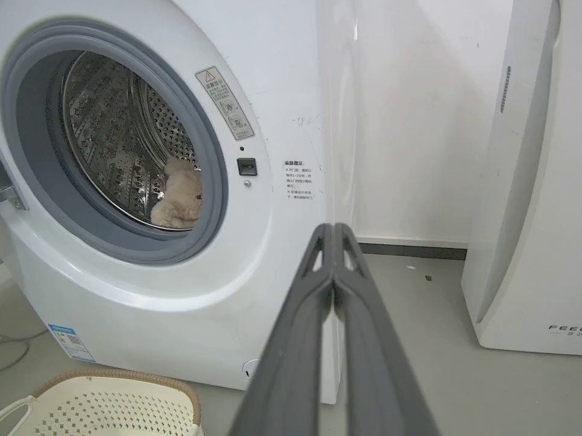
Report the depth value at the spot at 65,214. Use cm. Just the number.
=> 50.6
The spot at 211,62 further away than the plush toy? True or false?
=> False.
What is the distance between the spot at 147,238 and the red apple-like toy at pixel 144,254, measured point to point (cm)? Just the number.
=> Not in the image.
